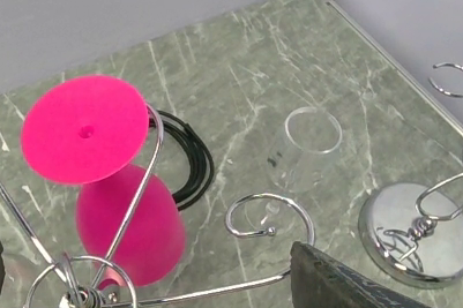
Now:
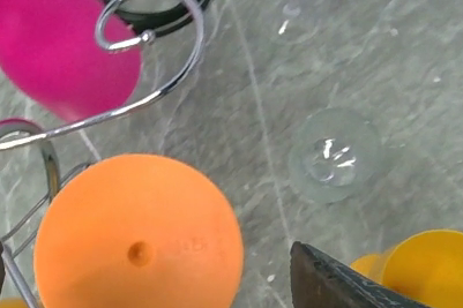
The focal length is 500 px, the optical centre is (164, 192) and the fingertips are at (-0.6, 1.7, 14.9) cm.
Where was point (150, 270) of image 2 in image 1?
out of view
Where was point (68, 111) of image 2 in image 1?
[138, 277]
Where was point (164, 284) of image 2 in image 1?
out of view
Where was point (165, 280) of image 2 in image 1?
out of view
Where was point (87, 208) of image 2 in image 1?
out of view
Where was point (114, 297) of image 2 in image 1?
out of view
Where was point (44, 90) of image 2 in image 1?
[127, 257]
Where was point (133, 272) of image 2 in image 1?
out of view
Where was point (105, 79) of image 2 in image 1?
[165, 252]
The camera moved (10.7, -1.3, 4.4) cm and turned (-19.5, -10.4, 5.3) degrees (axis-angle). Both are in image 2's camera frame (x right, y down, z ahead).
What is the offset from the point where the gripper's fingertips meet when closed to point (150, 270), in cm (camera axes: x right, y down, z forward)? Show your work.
Match in image 1: out of view, so can't triangulate
Depth by eye: about 18.2 cm
Right of the camera = (x - centre x) * depth / focal length = (150 - 164) * 18.2 / 500 = -0.5 cm
Down from the camera = (y - centre y) * depth / focal length = (270 - 192) * 18.2 / 500 = 2.8 cm
From the fingertips = (right, down, depth) - fingertips = (-0.5, 2.8, 18.2) - (-0.6, 1.7, 14.9) = (0.1, 1.1, 3.3) cm
Would closing now pinch that exact spot? no
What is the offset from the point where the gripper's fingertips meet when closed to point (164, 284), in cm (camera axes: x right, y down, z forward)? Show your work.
Match in image 1: out of view, so can't triangulate
Depth by eye: about 18.0 cm
Right of the camera = (x - centre x) * depth / focal length = (164 - 164) * 18.0 / 500 = 0.0 cm
Down from the camera = (y - centre y) * depth / focal length = (284 - 192) * 18.0 / 500 = 3.3 cm
From the fingertips = (right, down, depth) - fingertips = (0.0, 3.3, 18.0) - (-0.6, 1.7, 14.9) = (0.6, 1.6, 3.1) cm
Would closing now pinch that exact spot? no
